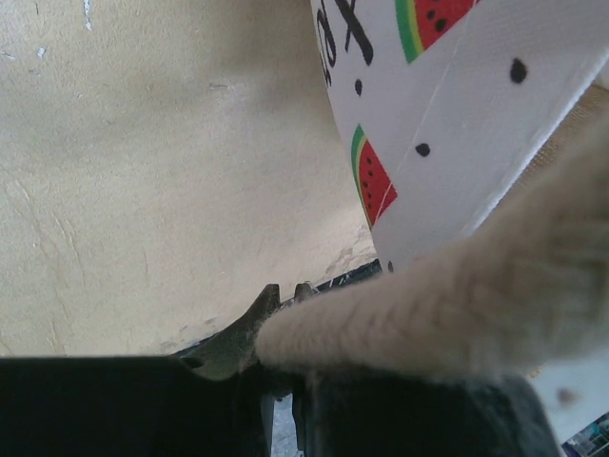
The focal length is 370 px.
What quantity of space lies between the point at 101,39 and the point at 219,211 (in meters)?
0.10

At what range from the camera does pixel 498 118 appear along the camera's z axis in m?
0.07

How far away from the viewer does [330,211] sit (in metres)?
0.26

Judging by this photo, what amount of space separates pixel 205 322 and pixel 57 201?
0.14 metres

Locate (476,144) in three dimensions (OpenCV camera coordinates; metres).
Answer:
(0.033, -0.017, 0.073)

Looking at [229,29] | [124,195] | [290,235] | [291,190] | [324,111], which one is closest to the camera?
[229,29]

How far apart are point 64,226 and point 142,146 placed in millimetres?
57

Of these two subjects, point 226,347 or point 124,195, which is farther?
point 124,195

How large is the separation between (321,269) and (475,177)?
9.01 inches

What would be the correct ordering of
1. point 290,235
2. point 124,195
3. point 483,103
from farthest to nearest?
point 290,235, point 124,195, point 483,103

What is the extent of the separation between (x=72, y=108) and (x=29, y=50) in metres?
0.02

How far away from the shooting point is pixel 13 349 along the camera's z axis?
215 millimetres

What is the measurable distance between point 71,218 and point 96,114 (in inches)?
2.20

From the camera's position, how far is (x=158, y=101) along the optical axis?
16.4 cm

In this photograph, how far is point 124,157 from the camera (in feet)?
0.57

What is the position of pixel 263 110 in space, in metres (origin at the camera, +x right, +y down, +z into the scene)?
(-0.024, -0.062, 0.190)

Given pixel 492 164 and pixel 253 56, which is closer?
pixel 492 164

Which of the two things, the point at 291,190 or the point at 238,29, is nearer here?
the point at 238,29

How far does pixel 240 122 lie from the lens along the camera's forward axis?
0.19 metres

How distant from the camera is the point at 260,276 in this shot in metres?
0.27

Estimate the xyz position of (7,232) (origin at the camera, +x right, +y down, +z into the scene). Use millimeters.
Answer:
(-141, 0, 171)

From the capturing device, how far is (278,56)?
0.577 feet

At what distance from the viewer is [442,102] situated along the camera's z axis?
3.05 inches
